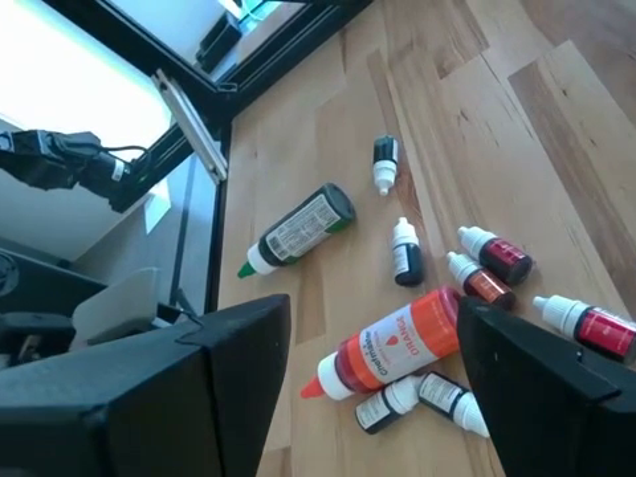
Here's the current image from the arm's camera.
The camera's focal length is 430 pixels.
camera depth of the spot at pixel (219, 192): 521 millimetres.
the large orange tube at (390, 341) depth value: 236 millimetres.
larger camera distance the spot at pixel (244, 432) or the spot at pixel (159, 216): The spot at pixel (159, 216).
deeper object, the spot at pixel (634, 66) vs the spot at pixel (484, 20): The spot at pixel (484, 20).
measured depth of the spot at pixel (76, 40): 2722 millimetres.
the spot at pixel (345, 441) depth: 266 millimetres.
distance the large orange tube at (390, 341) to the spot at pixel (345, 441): 80 millimetres.
